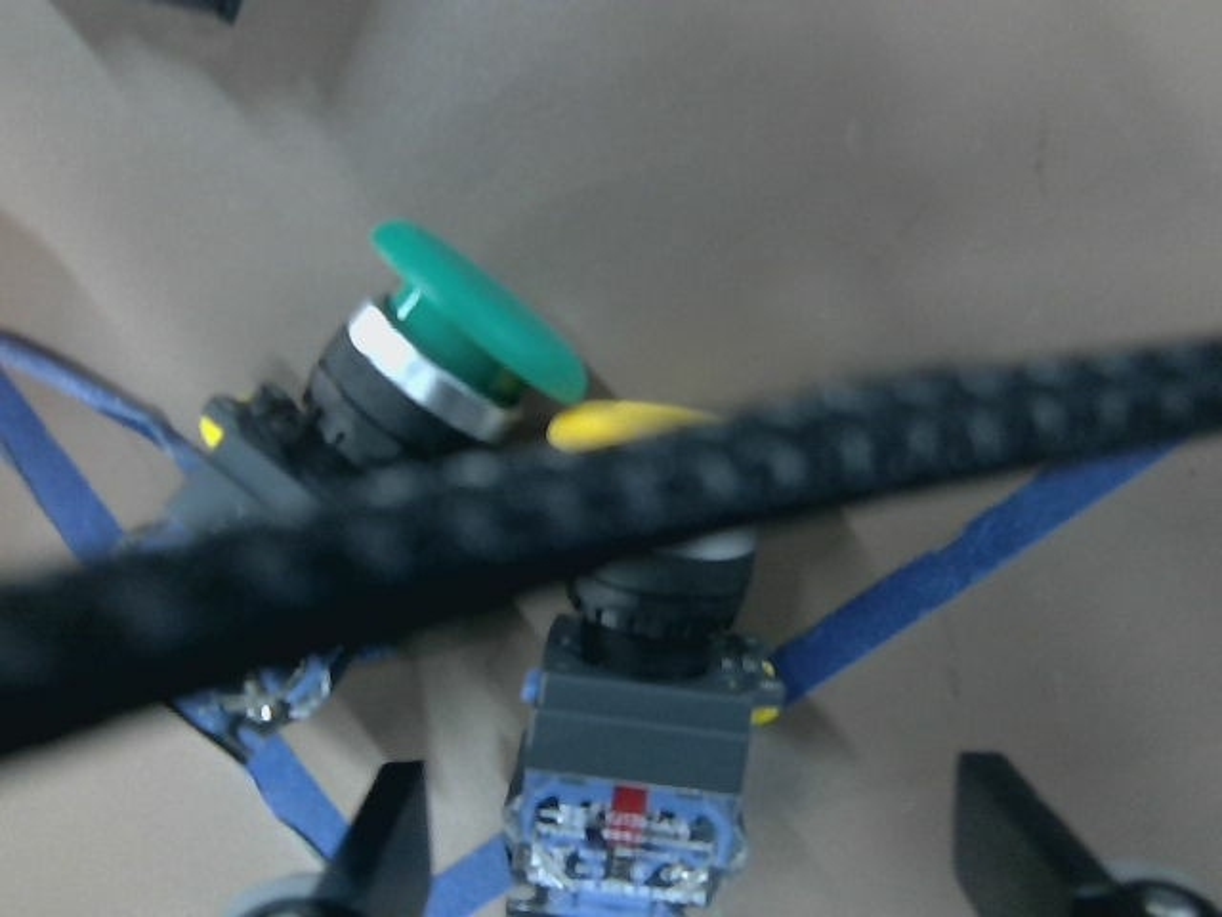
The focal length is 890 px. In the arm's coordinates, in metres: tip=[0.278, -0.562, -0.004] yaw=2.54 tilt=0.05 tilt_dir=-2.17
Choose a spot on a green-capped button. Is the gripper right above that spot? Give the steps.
Green-capped button: pixel (451, 310)
Spot straight below the gripper: (685, 779)
Offset right in the image ≈ -0.033 m
Offset up in the image ≈ 0.082 m
Image right, in the arm's axes = (cos(yaw), sin(yaw)) = (cos(2.54), sin(2.54)) = (-0.824, 0.566)
Image up, in the arm's axes = (-sin(yaw), cos(yaw)) = (-0.566, -0.824)
Move = offset right × image right + offset up × image up = -0.033 × (-0.824, 0.566) + 0.082 × (-0.566, -0.824) = (-0.019, -0.086) m
Target = tip + move = (0.278, -0.562) + (-0.019, -0.086) = (0.259, -0.648) m
Length of the move = √((-0.019)² + (-0.086)²) = 0.088 m
Lined up (within 0.02 m)? 0.088 ≥ 0.02, so no
